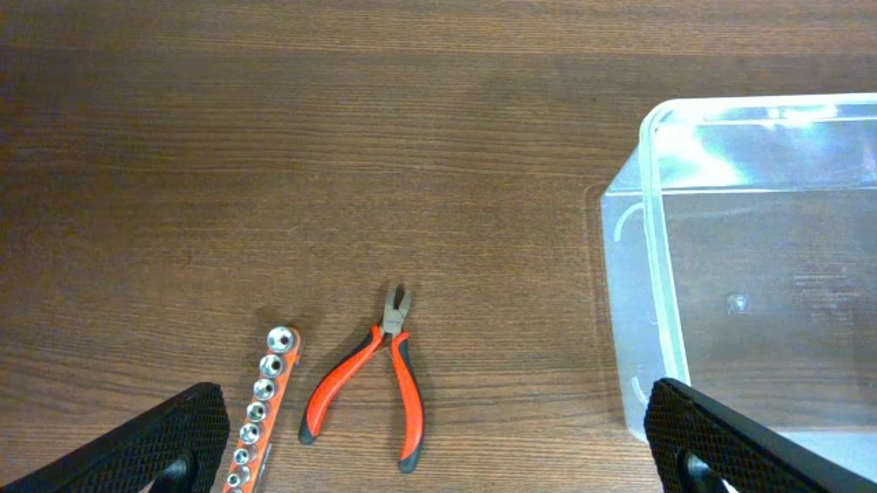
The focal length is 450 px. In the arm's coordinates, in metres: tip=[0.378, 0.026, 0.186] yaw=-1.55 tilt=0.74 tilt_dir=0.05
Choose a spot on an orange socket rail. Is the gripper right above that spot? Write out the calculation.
Orange socket rail: at (261, 410)
Going straight down, the gripper lands at: (444, 387)
Offset right in the picture ≈ -0.110 m
Offset up in the picture ≈ -0.015 m
Picture right, in the arm's axes = (cos(yaw), sin(yaw)) = (cos(-1.55), sin(-1.55)) = (0.021, -1.000)
Picture up, in the arm's axes = (-sin(yaw), cos(yaw)) = (1.000, 0.021)
Move = offset right × picture right + offset up × picture up = -0.110 × (0.021, -1.000) + (-0.015) × (1.000, 0.021) = (-0.017, 0.110) m
Target = tip + move = (0.378, 0.026) + (-0.017, 0.110) = (0.361, 0.136) m
Distance to move = √((-0.017)² + 0.110²) = 0.111 m
Lined up (within 0.02 m)? 0.111 ≥ 0.02, so no
